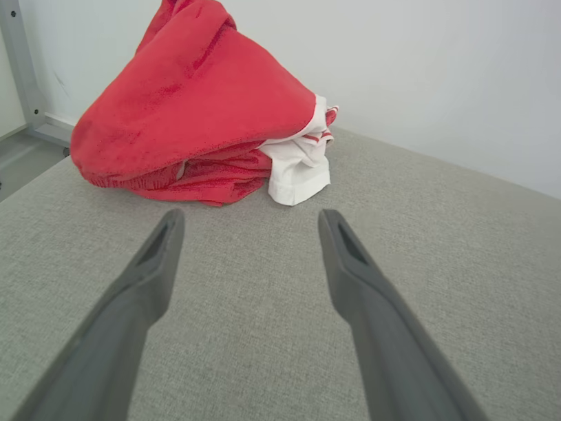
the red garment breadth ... 138 mm
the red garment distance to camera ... 270 mm
